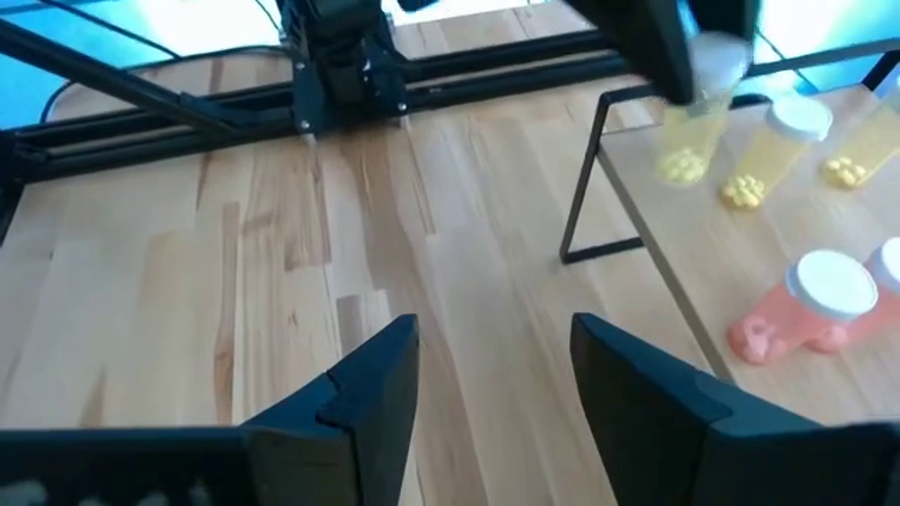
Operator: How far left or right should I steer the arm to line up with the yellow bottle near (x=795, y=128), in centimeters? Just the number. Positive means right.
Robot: 14.8
